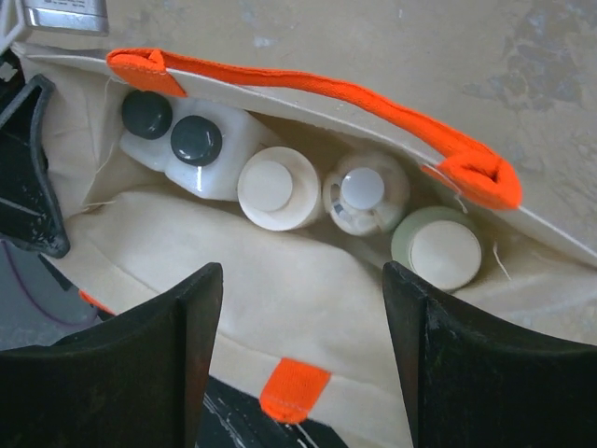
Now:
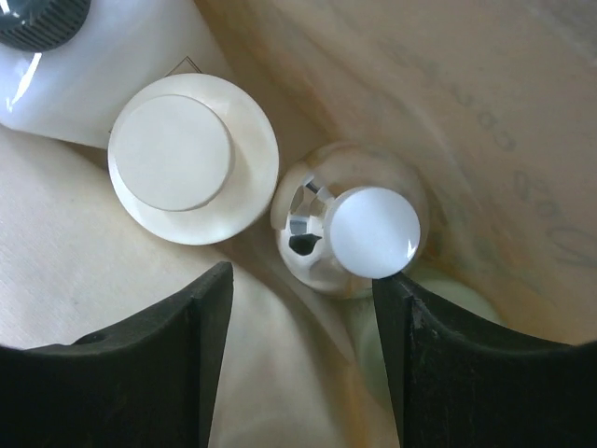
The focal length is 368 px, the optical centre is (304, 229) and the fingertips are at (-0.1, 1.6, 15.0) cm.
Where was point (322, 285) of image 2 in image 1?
[363, 230]
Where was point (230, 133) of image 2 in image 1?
[289, 169]
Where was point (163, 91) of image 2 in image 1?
[255, 161]
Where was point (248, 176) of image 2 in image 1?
[303, 186]
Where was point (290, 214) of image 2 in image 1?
[331, 201]
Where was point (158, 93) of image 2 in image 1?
[253, 163]
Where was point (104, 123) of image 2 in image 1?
[234, 186]
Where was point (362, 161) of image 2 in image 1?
[358, 160]
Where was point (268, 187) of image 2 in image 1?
[315, 189]
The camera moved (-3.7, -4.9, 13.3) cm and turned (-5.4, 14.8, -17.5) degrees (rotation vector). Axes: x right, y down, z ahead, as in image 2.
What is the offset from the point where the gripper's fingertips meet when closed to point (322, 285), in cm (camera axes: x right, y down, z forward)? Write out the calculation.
Same point in image 1: (363, 230)
Lens distortion: small
With the camera's turn undone = (363, 230) rotated by (5.4, -14.8, 17.5) degrees = (271, 199)
Parallax in y = 199 - 285 = -86 px
Pixels from centre = 199 - 229 = -30 px
Depth = (focal length * move down - pixels from centre * move ahead) / parallax = (368 * (-4.9) - (-30) * 13.3) / (-86) = (-1803.2 - (-399)) / (-86) = -1404.2 / (-86) = 16.3 cm
Right of the camera = (x - centre x) * depth / focal length = (322 - 304) * 16.3 / 368 = 0.8 cm
Down from the camera = (y - centre y) * depth / focal length = (285 - 229) * 16.3 / 368 = 2.5 cm
From the fingertips = (right, down, depth) - fingertips = (0.8, 2.5, 16.3) - (-0.1, 1.6, 15.0) = (0.9, 0.9, 1.3) cm
Between the fingers? maybe
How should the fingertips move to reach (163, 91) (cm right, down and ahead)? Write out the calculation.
Same point in image 1: (255, 161)
Lens distortion: small, but the shift is too small to rely on once the turn is undone
Depth ≈ 13.9 cm
Right of the camera = (x - centre x) * depth / focal length = (163 - 304) * 13.9 / 368 = -5.3 cm
Down from the camera = (y - centre y) * depth / focal length = (91 - 229) * 13.9 / 368 = -5.2 cm
From the fingertips = (right, down, depth) - fingertips = (-5.3, -5.2, 13.9) - (-0.1, 1.6, 15.0) = (-5.2, -6.8, -1.1) cm
Between the fingers? no
